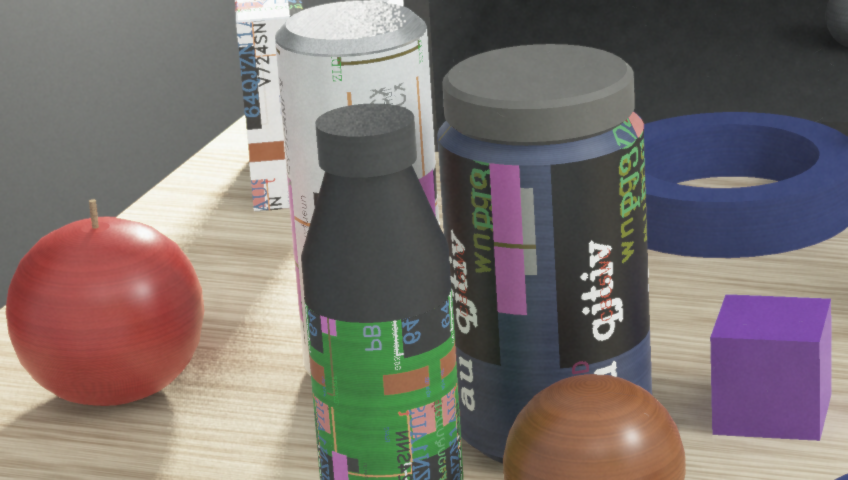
Assess if the cube at pixel (771, 367) is at a larger distance from the camera than the spot at (767, 272).
Answer: No
Assess if the bottle at pixel (379, 306) is at a larger distance from the camera than the spot at (735, 220).
Answer: No
Assess if the spot at (245, 77) is at a larger distance from the camera than the spot at (457, 276).
Answer: Yes
What is the direct line distance between the spot at (18, 310) and the cube at pixel (771, 367)?
Answer: 10.4 in
Between the spot at (2, 239) and the spot at (767, 272), what's the distance?
Answer: 23.3 in
Give me the range from the camera to the jar at pixel (542, 228).
Answer: 32.3 in
please estimate depth for the spot at (242, 332)
Answer: 38.7 in
Estimate the distance between the camera and the spot at (18, 310).
Answer: 35.6 in
